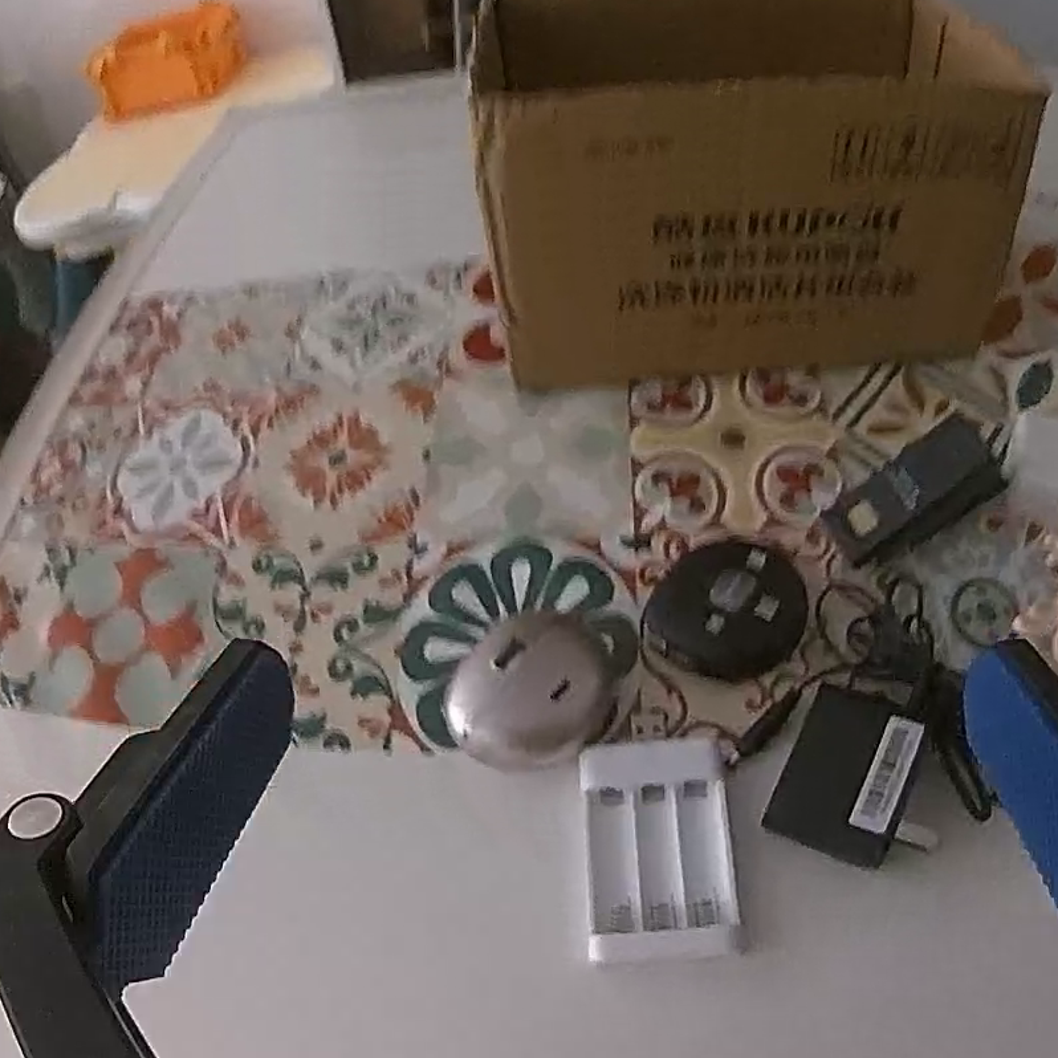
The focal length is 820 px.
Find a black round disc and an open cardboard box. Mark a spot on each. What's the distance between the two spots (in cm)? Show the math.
Black round disc: pixel (728, 609), depth ≈ 27.3 cm
Open cardboard box: pixel (752, 191), depth ≈ 30.5 cm
Difference in the image plane ≈ 15.4 cm
Depth difference = 30.5 - 27.3 = 3.2 cm
Distance = sqrt(difference in the image plane^2 + depth difference^2) = sqrt(15.4^2 + 3.2^2) = 15.7 cm
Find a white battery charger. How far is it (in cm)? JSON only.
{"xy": [662, 850], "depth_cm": 23.4}
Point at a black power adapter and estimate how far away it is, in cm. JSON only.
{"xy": [854, 777], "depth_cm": 22.5}
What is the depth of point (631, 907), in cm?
22.1
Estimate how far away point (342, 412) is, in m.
0.384
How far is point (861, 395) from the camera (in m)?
0.374
